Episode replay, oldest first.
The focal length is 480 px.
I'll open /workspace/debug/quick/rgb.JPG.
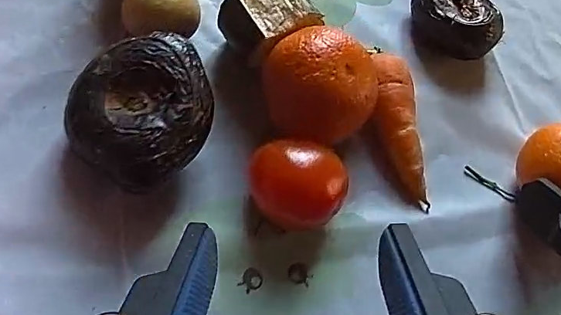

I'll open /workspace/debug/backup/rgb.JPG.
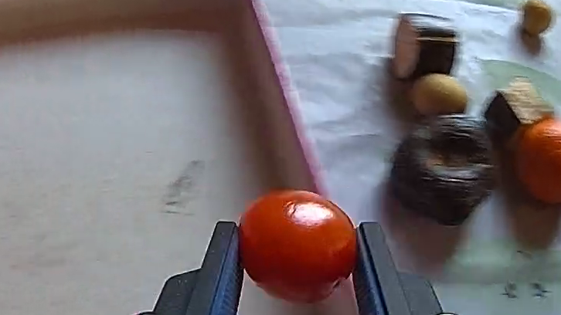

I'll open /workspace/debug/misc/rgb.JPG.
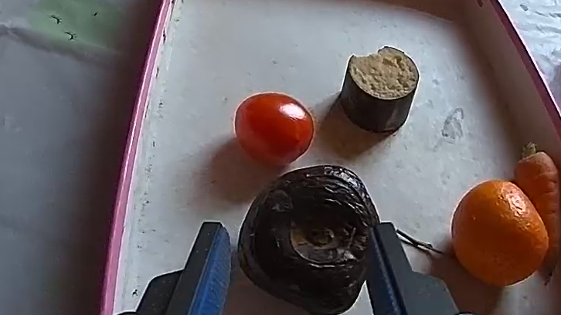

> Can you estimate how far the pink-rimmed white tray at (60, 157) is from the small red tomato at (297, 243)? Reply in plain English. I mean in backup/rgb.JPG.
Measured in 3D, the distance from the small red tomato at (297, 243) to the pink-rimmed white tray at (60, 157) is 12.9 centimeters.
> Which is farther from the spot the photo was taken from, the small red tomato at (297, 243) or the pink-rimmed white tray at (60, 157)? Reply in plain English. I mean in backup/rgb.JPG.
Between the small red tomato at (297, 243) and the pink-rimmed white tray at (60, 157), the object deeper in the scene is the pink-rimmed white tray.
